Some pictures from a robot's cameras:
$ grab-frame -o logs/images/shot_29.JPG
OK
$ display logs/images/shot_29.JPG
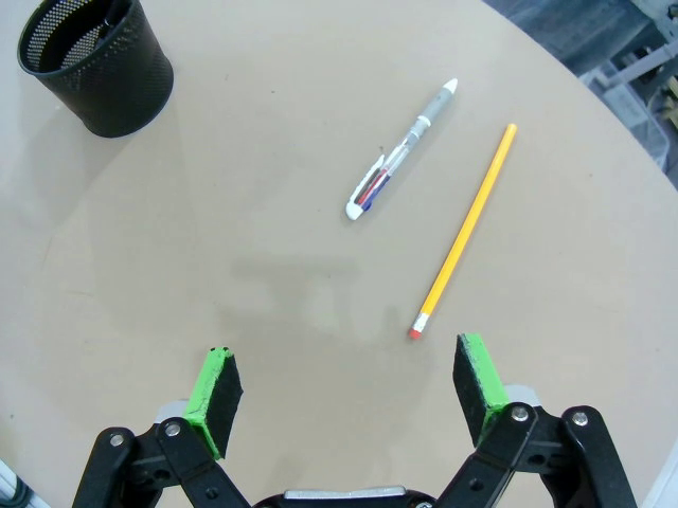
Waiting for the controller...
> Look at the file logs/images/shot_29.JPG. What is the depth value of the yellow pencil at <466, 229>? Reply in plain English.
26.1 cm from the camera.
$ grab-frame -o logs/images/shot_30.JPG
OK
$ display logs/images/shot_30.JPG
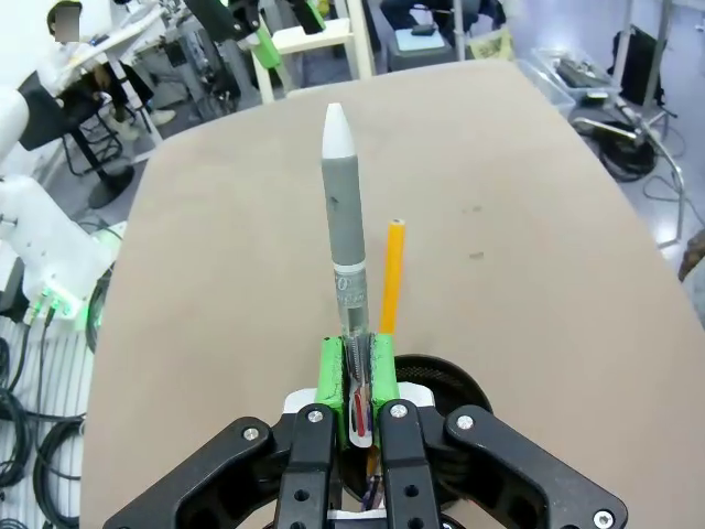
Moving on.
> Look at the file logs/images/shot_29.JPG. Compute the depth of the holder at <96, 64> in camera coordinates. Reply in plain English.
It's roughly 15.5 cm from the lens.
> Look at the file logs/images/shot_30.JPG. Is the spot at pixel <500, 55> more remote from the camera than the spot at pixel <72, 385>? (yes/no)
Yes
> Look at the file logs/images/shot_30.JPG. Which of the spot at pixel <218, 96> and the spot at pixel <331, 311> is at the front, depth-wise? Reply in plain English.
the spot at pixel <331, 311>
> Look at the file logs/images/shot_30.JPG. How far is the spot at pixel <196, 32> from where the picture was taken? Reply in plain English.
The camera is 178.9 cm from the spot at pixel <196, 32>.
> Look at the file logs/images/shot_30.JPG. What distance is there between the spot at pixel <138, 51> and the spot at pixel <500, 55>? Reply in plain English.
Around 214.4 cm, point to point.
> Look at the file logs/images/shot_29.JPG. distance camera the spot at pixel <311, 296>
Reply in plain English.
The camera is 24.7 cm from the spot at pixel <311, 296>.
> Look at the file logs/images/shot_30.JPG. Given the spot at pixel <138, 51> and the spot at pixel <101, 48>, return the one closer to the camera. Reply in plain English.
The spot at pixel <101, 48> is nearer the lens.
